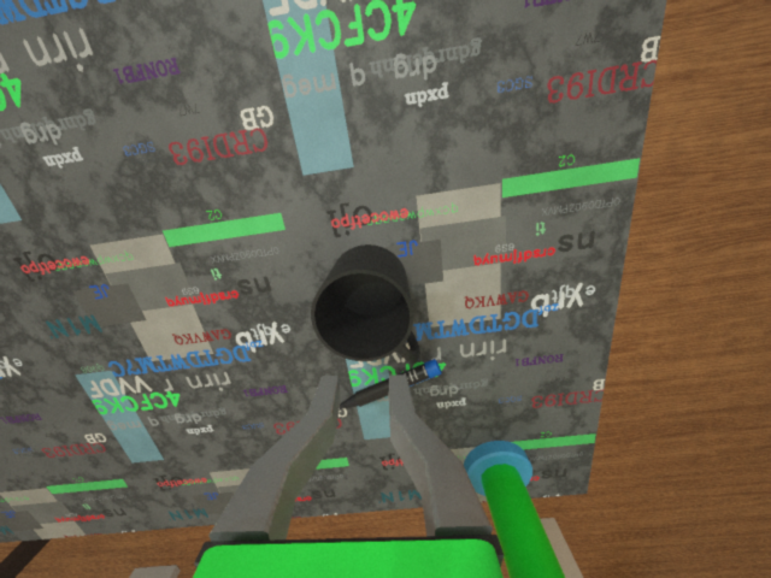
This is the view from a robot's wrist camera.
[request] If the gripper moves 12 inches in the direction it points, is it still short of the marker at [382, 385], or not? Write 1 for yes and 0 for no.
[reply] 0
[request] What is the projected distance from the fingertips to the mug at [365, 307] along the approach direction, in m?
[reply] Around 0.158 metres.
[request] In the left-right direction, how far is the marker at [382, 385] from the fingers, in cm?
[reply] 1.2 centimetres right.
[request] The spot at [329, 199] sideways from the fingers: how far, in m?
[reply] 0.039 metres left.
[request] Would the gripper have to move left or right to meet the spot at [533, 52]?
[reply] Right.
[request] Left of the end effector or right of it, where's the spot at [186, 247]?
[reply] Left.
